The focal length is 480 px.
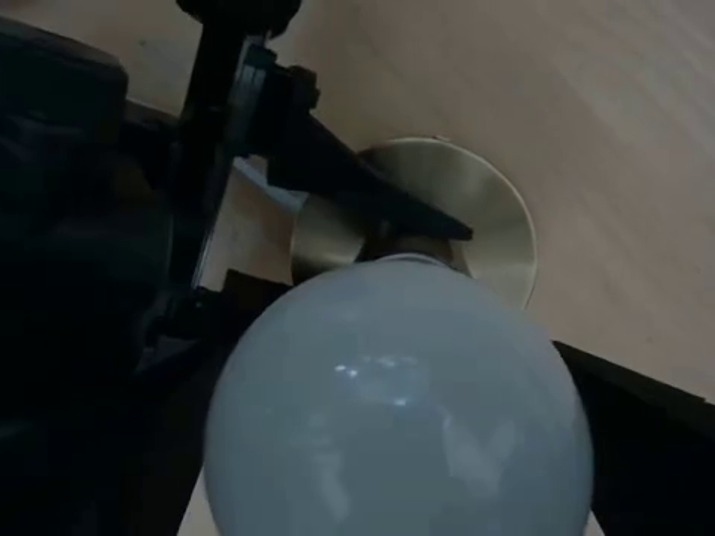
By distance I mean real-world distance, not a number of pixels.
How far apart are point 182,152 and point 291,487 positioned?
0.10 m

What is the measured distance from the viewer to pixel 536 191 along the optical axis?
0.19 metres

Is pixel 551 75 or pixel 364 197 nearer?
pixel 364 197

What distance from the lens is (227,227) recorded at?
0.709ft

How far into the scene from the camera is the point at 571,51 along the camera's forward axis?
0.17 metres

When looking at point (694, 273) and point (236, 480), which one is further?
point (694, 273)

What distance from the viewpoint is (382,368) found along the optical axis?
0.203 feet

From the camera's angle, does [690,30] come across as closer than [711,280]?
Yes

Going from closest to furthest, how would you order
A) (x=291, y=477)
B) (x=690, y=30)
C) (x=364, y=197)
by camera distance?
(x=291, y=477)
(x=364, y=197)
(x=690, y=30)

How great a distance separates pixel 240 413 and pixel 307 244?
0.13m

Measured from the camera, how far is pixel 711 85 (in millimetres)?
173

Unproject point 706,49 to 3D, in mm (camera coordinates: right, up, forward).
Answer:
(120, 75, 170)

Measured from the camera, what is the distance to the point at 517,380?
0.215 feet

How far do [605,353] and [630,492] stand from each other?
14.2 cm

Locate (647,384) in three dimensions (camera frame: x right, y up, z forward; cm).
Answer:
(4.7, -1.9, 8.1)

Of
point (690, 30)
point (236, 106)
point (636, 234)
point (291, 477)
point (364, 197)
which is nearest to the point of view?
point (291, 477)

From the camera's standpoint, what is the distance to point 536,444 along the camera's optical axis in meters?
0.06

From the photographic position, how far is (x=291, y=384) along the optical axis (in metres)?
0.06

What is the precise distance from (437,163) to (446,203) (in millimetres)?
16

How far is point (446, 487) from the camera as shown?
0.06 metres

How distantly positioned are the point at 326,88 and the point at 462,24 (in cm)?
5.5

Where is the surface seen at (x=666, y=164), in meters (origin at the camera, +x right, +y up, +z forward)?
(0.114, 0.038, 0.182)

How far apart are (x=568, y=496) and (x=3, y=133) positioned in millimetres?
86
